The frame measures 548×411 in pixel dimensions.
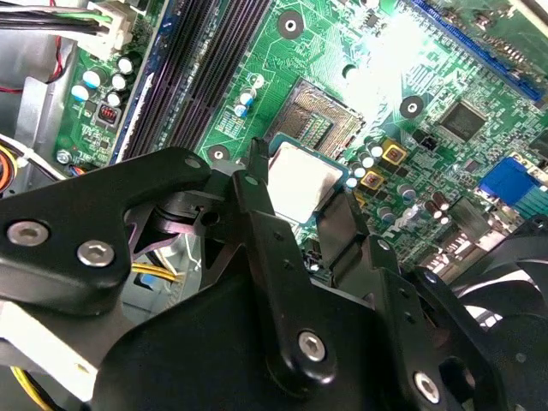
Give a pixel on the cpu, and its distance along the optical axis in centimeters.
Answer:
(307, 179), 15.3 centimeters

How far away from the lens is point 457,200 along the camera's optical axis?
0.208 meters

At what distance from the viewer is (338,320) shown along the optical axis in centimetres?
8.3

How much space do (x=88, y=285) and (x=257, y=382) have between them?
0.035m

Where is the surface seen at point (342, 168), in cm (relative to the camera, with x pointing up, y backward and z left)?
(1.5, -15.3, -3.1)

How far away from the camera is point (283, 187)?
154 millimetres

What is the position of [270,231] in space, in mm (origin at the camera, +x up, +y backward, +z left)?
(-8, -89, 1)

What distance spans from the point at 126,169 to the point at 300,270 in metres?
0.053

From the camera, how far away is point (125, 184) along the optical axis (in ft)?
0.283

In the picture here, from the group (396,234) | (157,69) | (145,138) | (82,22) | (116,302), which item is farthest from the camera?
(396,234)

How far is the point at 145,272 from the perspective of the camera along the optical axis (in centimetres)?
20.3

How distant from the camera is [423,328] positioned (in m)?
0.086

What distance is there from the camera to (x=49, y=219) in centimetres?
6.7

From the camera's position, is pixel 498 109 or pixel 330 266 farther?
pixel 498 109

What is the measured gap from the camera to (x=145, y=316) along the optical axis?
270 millimetres

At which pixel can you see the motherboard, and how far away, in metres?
[377,42], 0.158 metres

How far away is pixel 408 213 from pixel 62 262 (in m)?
0.196

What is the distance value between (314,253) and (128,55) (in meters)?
0.155

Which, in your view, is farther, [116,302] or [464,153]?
[464,153]
